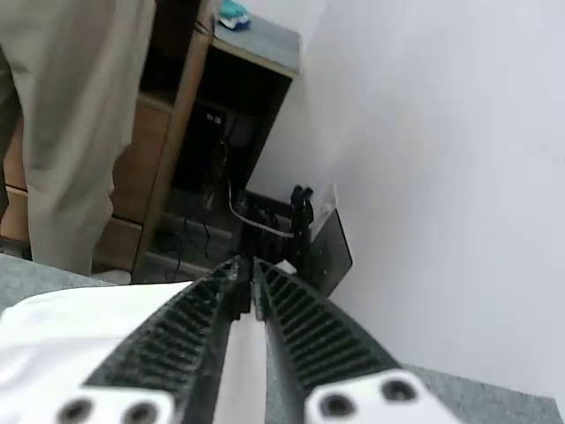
further back: point (188, 213) or point (179, 401) = Point (188, 213).
nearer the camera, point (526, 34) or point (167, 263) = Point (526, 34).
point (514, 192) distance from viewpoint = 0.63 m.
distance point (455, 246) to point (514, 192) = 0.14 m.
point (234, 137) z-depth = 1.36 m.
3D dist point (234, 137) to point (188, 213) = 0.30 m.
point (455, 246) depth (from camera) = 0.71 m.
